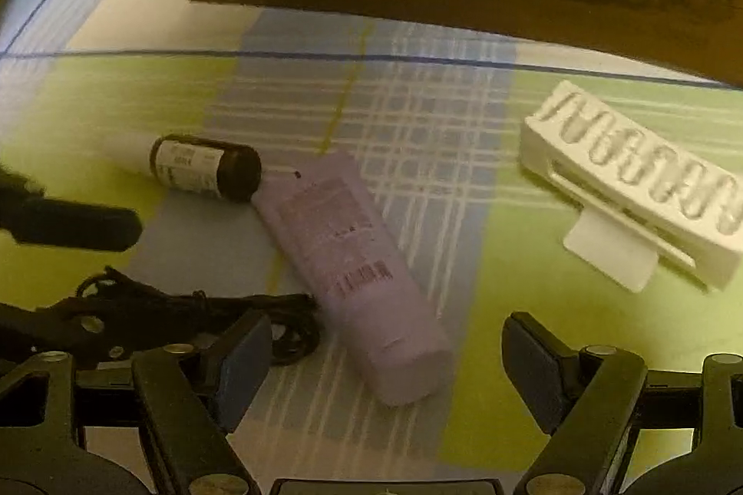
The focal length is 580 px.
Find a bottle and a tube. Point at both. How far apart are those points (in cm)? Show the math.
Bottle: at (204, 164), depth ≈ 22.8 cm
Tube: at (356, 277), depth ≈ 18.4 cm
Difference in the image plane ≈ 7.5 cm
Depth difference = 22.8 − 18.4 = 4.4 cm
Straight-line distance = √(difference in the image plane² + depth difference²) = √(7.5² + 4.4²) = 8.7 cm
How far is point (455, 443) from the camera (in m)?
0.171
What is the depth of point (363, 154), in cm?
24.6
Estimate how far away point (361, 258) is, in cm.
19.0
